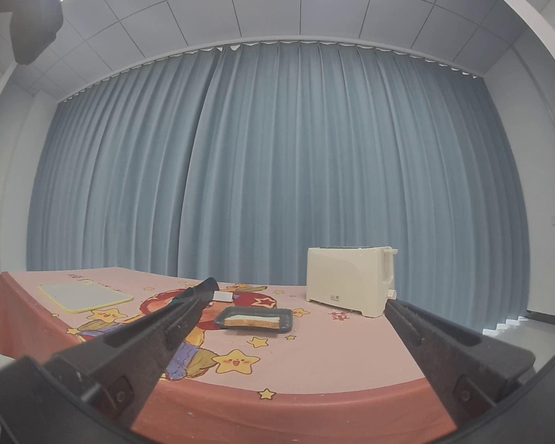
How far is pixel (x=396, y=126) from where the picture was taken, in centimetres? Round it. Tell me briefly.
Roughly 120 cm.

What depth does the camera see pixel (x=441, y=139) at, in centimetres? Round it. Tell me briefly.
Looks like 114 cm.

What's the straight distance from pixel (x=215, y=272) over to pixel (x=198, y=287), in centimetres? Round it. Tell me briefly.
90 cm

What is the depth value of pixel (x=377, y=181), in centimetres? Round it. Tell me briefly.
Its depth is about 121 cm.

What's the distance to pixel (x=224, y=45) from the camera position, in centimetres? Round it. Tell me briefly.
Pixel (x=224, y=45) sits about 152 cm away.

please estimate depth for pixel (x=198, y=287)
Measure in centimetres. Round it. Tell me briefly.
Maybe 44 cm.

